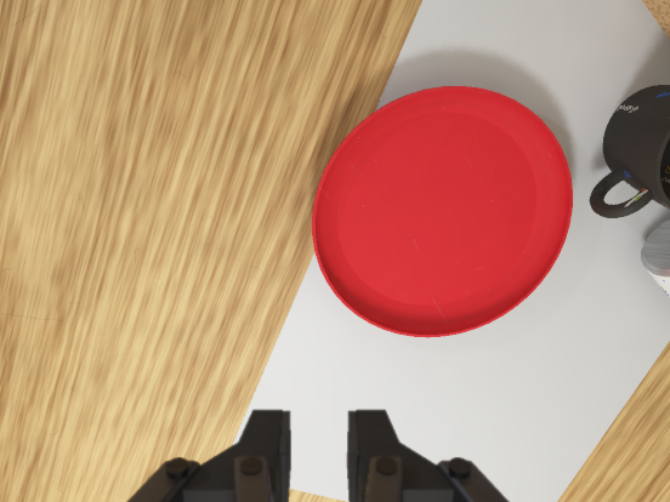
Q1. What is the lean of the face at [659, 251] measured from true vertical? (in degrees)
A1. 0

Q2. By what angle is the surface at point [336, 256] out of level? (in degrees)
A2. 24

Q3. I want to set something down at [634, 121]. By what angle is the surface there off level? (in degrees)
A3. 85

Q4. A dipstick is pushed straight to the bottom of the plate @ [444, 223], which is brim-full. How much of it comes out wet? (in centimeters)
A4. 1.7

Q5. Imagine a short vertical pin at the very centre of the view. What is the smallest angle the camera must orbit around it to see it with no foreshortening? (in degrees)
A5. 66

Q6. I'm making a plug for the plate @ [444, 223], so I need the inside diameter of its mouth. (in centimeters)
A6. 19.7

